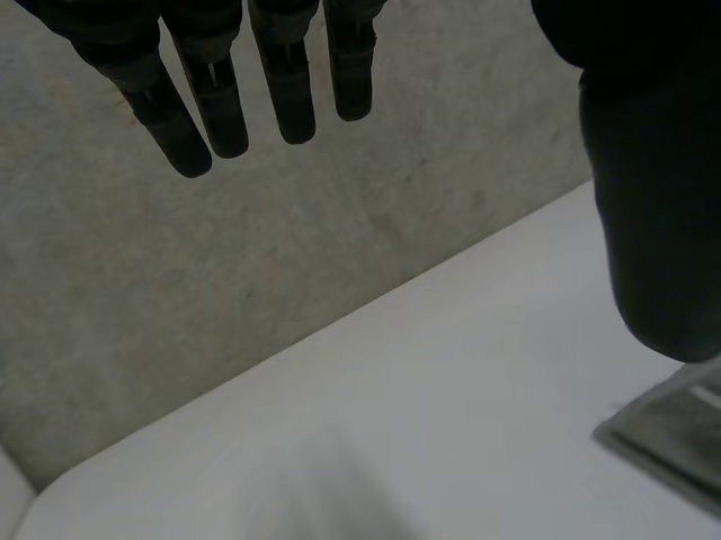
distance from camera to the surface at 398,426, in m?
0.373 metres
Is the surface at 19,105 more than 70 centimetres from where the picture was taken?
no
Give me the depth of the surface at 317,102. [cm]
65.6 centimetres
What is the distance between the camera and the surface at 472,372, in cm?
40.2 centimetres
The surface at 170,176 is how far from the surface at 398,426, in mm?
450 millimetres
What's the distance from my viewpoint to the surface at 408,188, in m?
0.726 metres
